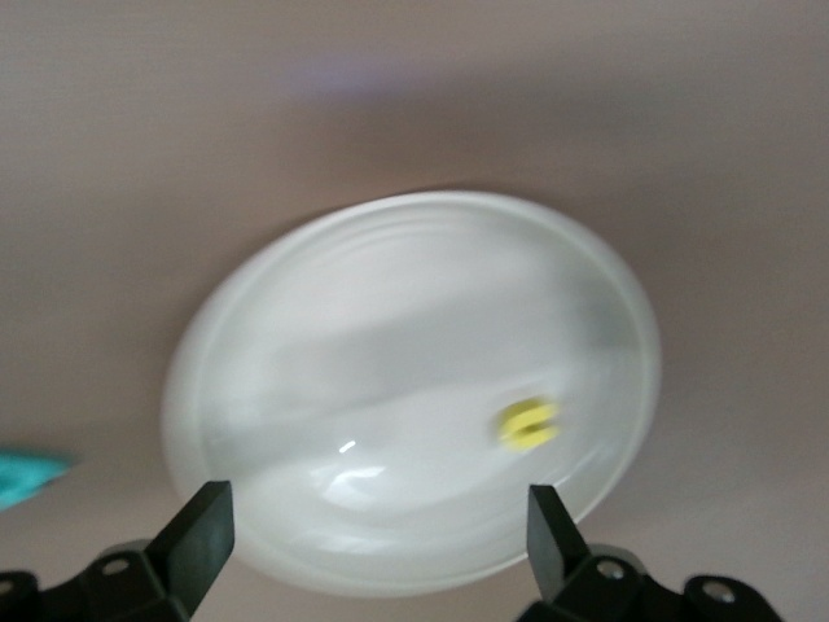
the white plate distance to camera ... 22.3cm
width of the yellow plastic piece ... 2.9cm
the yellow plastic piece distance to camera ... 23.9cm
